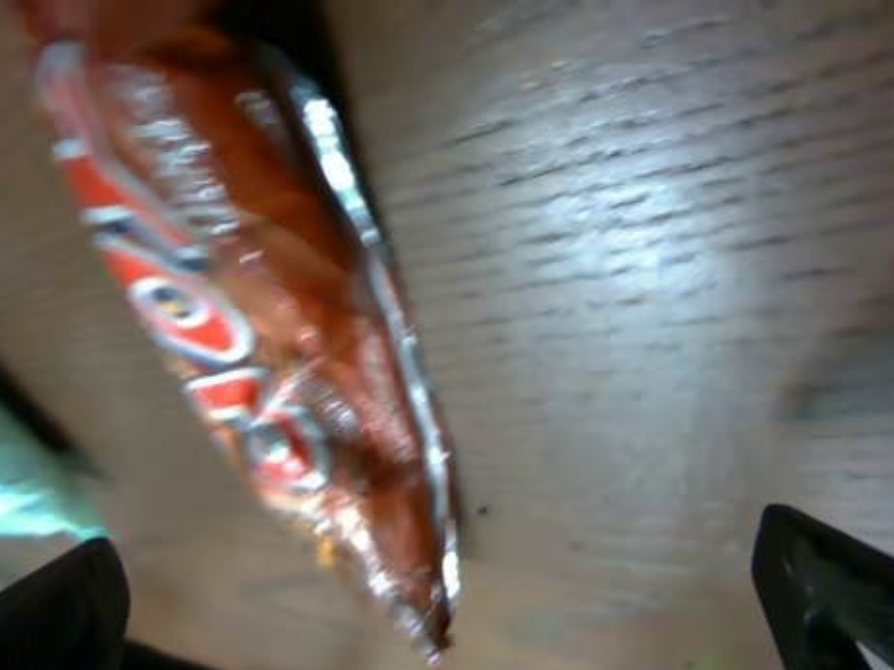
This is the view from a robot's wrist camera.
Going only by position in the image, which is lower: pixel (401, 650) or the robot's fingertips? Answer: Pixel (401, 650).
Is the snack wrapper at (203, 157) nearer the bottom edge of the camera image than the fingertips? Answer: No.
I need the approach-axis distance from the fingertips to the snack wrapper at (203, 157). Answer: Around 0.9 cm.
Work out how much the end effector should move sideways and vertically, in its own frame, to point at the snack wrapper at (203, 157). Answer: 2.7 cm left, then 6.0 cm up.
